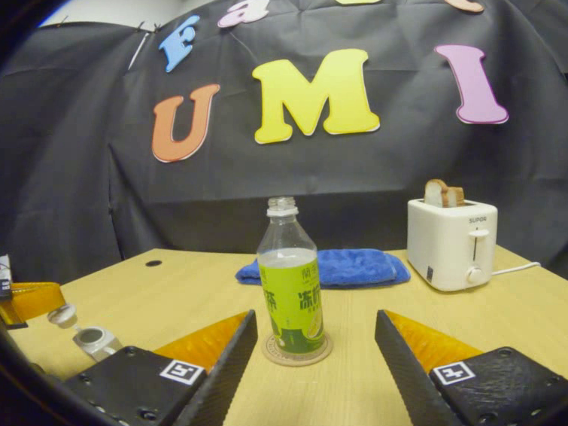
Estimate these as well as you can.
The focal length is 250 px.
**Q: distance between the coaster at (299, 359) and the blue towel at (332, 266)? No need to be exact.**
10 inches.

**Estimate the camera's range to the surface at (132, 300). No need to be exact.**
17 inches.

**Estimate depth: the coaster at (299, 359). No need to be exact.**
10 inches.

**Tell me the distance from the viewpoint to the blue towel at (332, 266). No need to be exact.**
19 inches.

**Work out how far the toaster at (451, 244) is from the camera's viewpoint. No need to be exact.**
12 inches.

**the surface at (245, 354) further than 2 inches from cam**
Yes.

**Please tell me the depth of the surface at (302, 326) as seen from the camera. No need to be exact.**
9 inches.

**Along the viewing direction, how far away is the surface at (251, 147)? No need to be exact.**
26 inches.

